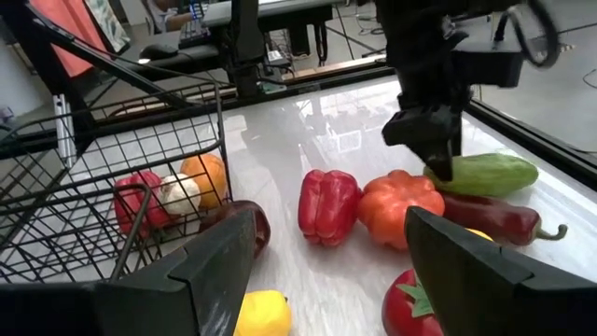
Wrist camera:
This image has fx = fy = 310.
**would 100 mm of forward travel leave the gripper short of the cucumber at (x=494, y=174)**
yep

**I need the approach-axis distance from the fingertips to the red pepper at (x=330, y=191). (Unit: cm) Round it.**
19

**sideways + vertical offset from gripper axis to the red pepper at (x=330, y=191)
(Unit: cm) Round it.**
right by 2; down by 8

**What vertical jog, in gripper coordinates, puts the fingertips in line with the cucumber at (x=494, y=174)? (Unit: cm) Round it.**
down by 7

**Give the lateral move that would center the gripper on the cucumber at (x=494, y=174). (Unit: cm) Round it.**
right by 21

